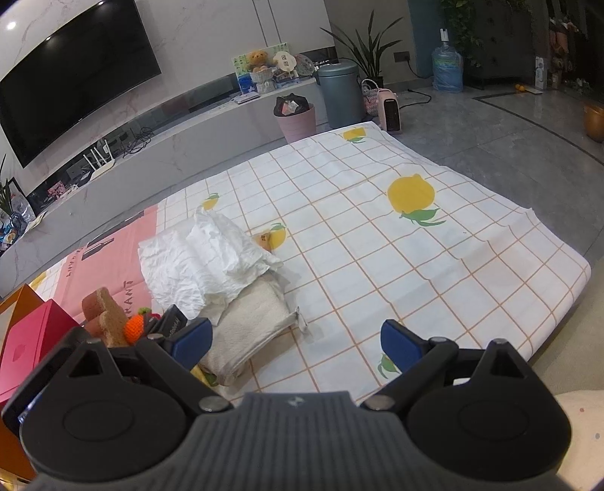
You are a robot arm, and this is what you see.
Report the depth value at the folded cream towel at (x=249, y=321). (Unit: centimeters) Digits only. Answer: 26.5
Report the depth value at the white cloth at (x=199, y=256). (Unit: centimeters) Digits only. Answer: 28.7
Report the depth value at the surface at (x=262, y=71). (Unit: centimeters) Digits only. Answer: 150.5
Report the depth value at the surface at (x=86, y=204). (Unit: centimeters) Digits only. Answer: 144.3
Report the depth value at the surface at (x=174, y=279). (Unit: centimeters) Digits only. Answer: 27.7
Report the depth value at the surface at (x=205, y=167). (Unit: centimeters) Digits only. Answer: 165.6
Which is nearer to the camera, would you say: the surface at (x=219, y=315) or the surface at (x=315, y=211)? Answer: surface at (x=219, y=315)
